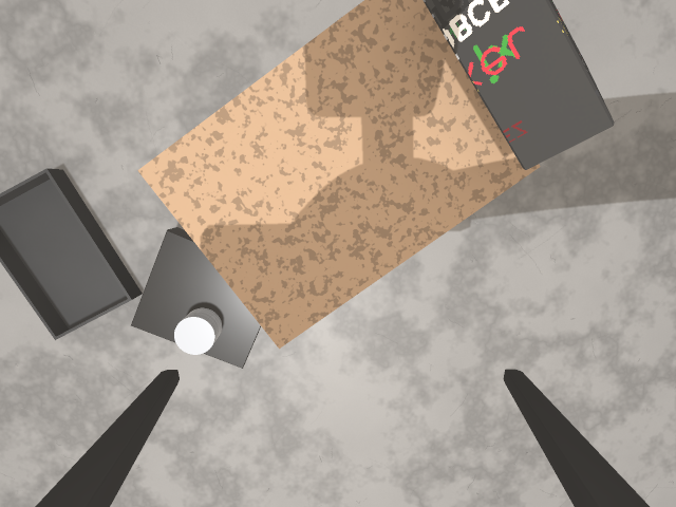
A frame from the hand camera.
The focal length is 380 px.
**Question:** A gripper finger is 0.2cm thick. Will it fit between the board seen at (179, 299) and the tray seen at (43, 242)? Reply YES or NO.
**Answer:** YES

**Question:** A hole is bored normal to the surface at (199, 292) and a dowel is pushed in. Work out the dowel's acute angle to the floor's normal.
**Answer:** 0°

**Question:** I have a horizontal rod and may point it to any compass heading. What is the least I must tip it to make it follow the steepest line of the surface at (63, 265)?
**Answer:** 0°

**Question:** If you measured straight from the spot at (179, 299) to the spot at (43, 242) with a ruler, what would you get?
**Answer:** 8.5cm

